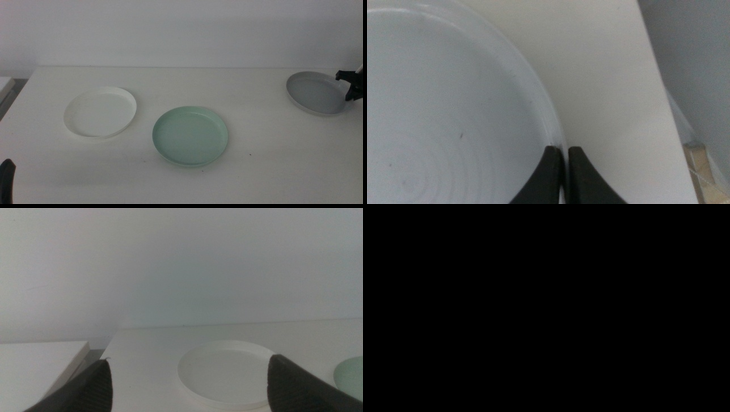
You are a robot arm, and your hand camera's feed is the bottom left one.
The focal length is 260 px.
Query: The white bowl at (x=227, y=372) - right of the hand or not?
Options: No | Yes
Result: Yes
Query: Forward distance along the tool axis, fingertips to the white bowl at (x=227, y=372)?
Options: 16.0 in | 11.0 in
Result: 11.0 in
